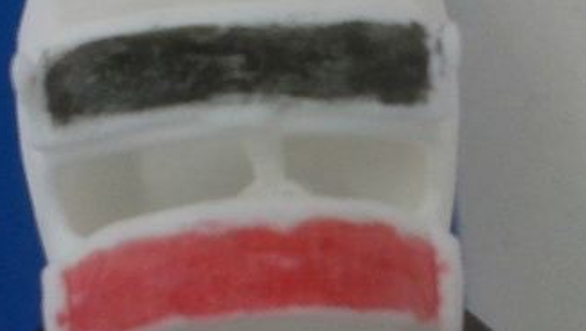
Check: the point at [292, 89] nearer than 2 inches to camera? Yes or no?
No

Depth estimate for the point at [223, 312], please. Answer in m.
About 0.087 meters from the camera.

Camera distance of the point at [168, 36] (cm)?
9.1 centimeters, roughly.

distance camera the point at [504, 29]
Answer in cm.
Roughly 14.4 centimeters.

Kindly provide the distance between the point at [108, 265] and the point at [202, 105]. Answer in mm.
21 millimeters

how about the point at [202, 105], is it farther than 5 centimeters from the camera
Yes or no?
Yes

